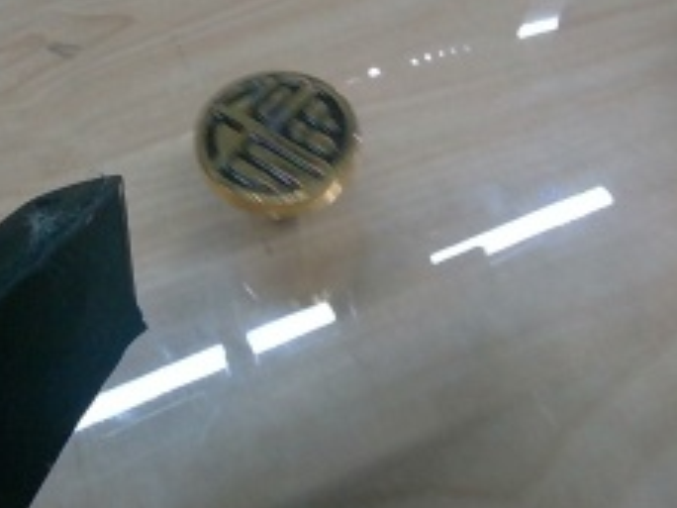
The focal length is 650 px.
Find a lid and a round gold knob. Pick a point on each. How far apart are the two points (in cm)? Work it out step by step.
Lid: pixel (562, 322), depth: about 14.3 cm
Round gold knob: pixel (277, 138), depth: about 12.9 cm
Gap across the image: about 7.3 cm
Depth gap = 14.3 - 12.9 = 1.4 cm
Distance = sqrt(gap across the image^2 + depth gap^2) = sqrt(7.3^2 + 1.4^2) = 7.4 cm
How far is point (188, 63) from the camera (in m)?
0.186
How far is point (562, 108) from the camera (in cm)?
17.7
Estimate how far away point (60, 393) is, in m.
0.075
